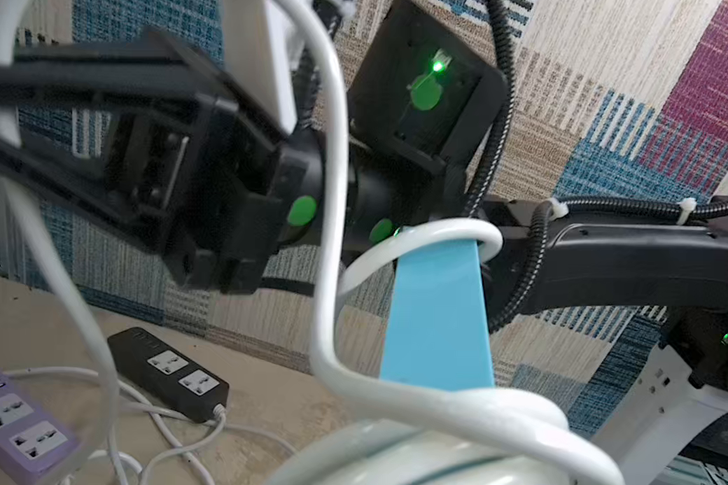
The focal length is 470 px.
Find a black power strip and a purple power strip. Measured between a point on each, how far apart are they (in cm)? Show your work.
Black power strip: pixel (164, 373), depth ≈ 56.9 cm
Purple power strip: pixel (1, 420), depth ≈ 45.5 cm
Offset in the image plane ≈ 9.8 cm
Depth offset = 56.9 − 45.5 = 11.4 cm
Distance = √(offset in the image plane² + depth offset²) = √(9.8² + 11.4²) = 15.0 cm
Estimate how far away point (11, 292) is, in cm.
62.1
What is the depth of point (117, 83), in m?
0.153
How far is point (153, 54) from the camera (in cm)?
16.9
